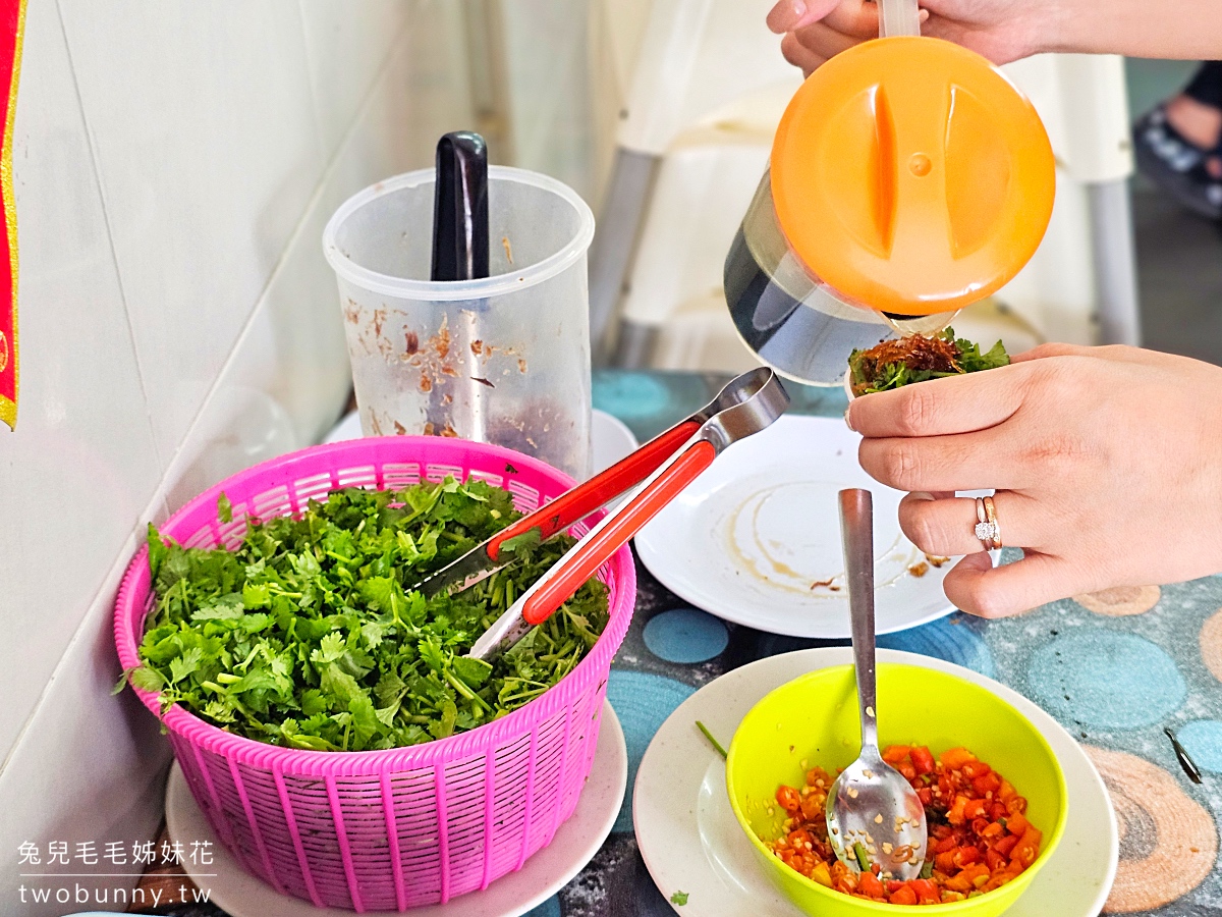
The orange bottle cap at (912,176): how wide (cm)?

12 cm

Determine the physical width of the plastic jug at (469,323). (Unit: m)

0.14 m

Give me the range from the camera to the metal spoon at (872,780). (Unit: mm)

711 mm

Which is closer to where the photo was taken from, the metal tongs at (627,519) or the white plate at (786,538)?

the metal tongs

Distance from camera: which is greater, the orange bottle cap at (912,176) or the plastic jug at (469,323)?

the plastic jug

